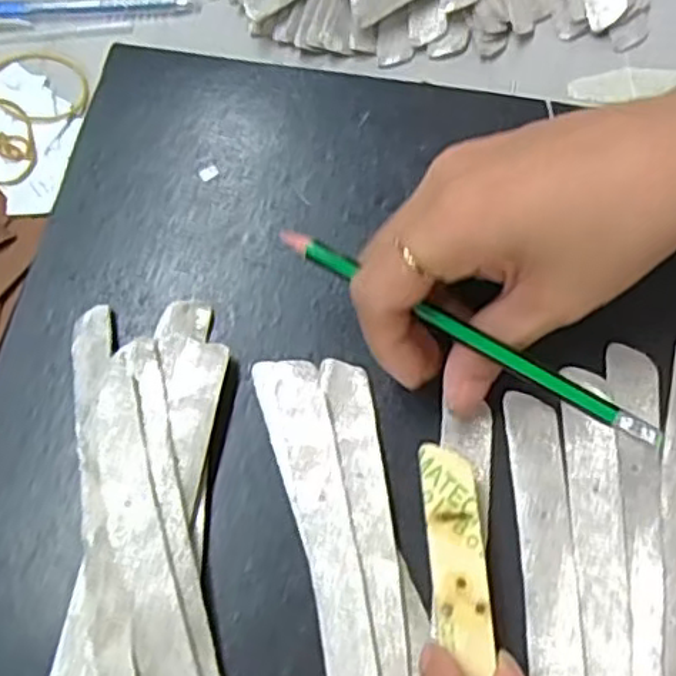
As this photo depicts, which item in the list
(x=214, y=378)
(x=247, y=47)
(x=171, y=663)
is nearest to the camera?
(x=171, y=663)

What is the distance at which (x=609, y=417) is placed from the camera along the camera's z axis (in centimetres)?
26.2

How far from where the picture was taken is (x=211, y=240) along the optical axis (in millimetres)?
328

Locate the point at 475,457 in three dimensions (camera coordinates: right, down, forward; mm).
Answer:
(51, 44, 299)

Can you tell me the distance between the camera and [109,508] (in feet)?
0.921

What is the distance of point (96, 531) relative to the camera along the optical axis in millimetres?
285

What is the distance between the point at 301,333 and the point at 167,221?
7.5 cm

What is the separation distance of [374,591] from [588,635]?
0.074 m

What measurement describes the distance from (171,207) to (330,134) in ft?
0.246

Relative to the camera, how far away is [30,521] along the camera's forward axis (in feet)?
0.978

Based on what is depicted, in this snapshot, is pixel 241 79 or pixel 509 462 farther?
pixel 241 79

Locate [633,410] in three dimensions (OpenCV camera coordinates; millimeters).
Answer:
(110, 27, 301)

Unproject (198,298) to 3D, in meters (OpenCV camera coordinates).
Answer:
(-0.056, -0.016, 0.321)

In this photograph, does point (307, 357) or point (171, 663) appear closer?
point (171, 663)

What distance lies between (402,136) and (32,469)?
20.2 cm

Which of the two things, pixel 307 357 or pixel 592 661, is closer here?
pixel 592 661

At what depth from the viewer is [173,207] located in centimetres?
33.1

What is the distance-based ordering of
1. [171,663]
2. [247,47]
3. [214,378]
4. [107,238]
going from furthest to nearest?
1. [247,47]
2. [107,238]
3. [214,378]
4. [171,663]

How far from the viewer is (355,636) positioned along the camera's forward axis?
27.9 cm

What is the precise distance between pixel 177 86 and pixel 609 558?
26.1 cm

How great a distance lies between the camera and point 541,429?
0.299m

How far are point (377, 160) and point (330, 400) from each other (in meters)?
0.107

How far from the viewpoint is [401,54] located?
376 mm
